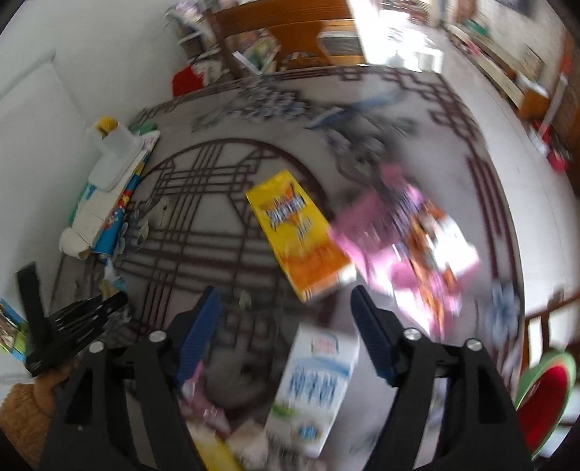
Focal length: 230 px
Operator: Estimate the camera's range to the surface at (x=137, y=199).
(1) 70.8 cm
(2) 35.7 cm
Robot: (2) 35.7 cm
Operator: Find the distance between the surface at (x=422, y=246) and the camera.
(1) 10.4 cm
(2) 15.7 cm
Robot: (2) 15.7 cm
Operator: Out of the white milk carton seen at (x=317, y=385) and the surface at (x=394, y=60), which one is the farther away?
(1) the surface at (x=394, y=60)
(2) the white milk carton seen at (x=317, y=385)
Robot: (1) the surface at (x=394, y=60)
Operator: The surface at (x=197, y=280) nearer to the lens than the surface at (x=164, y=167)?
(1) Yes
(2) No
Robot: (1) Yes
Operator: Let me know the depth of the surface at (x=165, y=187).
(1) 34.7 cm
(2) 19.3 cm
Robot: (1) 34.7 cm
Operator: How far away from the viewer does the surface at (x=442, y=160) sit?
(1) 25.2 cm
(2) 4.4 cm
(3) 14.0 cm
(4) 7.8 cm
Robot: (1) 25.2 cm
